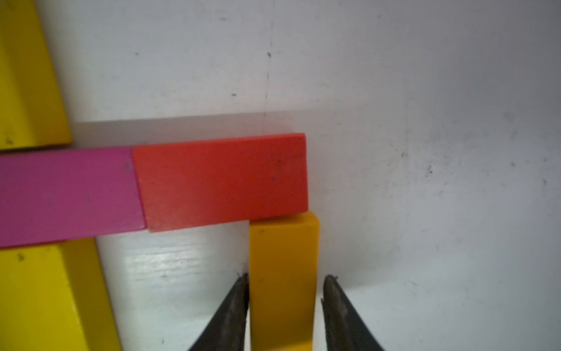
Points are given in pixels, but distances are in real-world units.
Input: Can you measure the spot at (195, 334) to the spot at (189, 316)?
Output: 1.0 cm
Input: Check whether the distance from the camera to the spot at (265, 256) is below 3.3 cm.
Output: No
Input: Camera-to-spot at (433, 60) range?
Output: 8.7 cm
Input: Quick check: how far is the spot at (265, 256) from the spot at (433, 60)?
Output: 10.6 cm
Input: the depth at the spot at (315, 89)?
Output: 8.0 cm
Input: Depth reading at the spot at (189, 316)?
Output: 9.2 cm
Input: From this vantage point, how far off is the spot at (195, 334)?
Output: 9.5 cm
